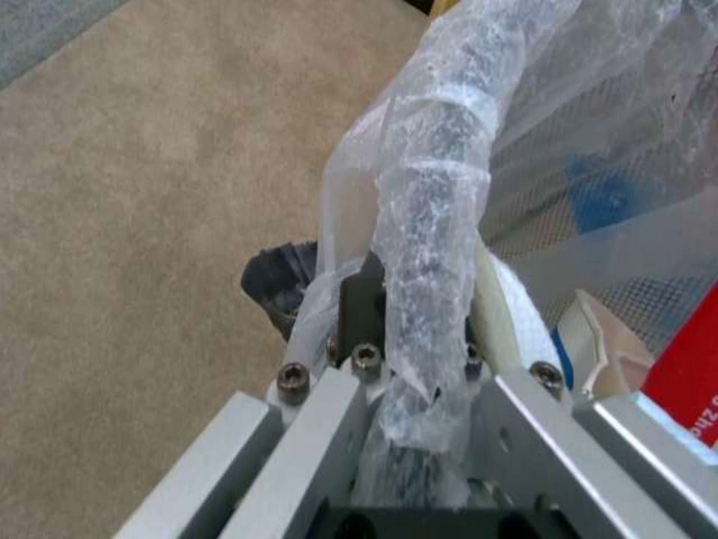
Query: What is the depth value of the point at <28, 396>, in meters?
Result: The camera is 0.364 m from the point at <28, 396>.
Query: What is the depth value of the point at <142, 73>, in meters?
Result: The camera is 0.618 m from the point at <142, 73>.
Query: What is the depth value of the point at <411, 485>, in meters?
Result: The camera is 0.093 m from the point at <411, 485>.
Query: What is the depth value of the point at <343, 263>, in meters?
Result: The camera is 0.151 m from the point at <343, 263>.
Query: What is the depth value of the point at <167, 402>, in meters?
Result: The camera is 0.402 m from the point at <167, 402>.
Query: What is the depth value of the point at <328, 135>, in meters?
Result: The camera is 0.696 m from the point at <328, 135>.
